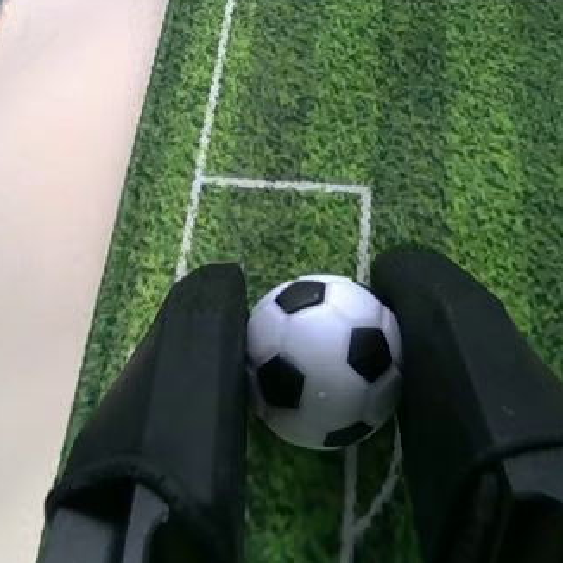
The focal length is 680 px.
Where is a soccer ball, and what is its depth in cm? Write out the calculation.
Pixel: (325, 361)
Endpoints: (324, 275), (324, 449)
Size in pixels = 449 - 275 = 174 px
True size ≈ 2.1 cm
Depth = focal length * true size / size in pixels = 680 * 2.1 / 174 = 8.2 cm
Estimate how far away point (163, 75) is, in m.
0.129
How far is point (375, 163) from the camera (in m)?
0.119
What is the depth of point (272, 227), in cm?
11.4
